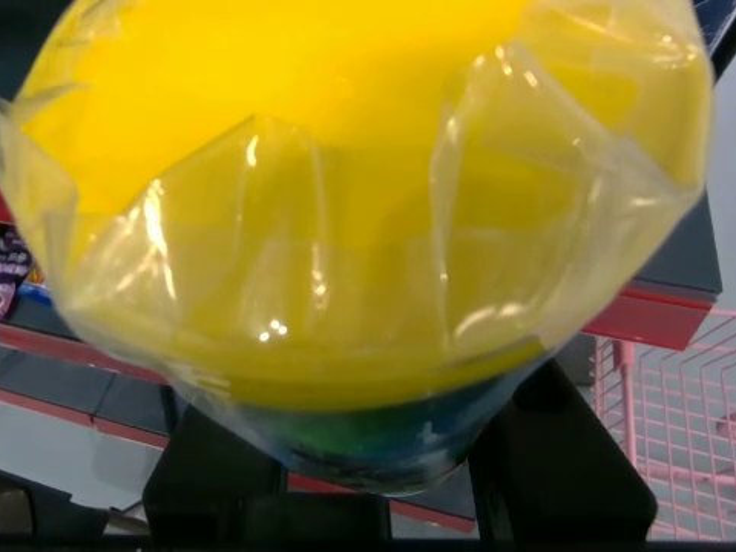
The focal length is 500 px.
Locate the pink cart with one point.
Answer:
(727, 414)

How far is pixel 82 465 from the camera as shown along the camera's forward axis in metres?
1.11

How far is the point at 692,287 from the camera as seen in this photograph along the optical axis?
1.076 feet

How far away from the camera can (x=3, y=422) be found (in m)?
1.16

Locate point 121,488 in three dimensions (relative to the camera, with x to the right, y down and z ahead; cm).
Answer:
(-55.4, 47.9, 109.2)

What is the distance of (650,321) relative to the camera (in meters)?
0.35

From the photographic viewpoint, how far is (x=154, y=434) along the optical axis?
1.08 m

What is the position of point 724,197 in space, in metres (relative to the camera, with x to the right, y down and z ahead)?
(1.033, -0.230, 1.549)

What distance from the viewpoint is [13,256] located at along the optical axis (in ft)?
2.73

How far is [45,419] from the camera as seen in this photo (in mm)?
1159

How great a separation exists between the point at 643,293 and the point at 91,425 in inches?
46.07

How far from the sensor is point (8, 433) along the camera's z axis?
1149 millimetres
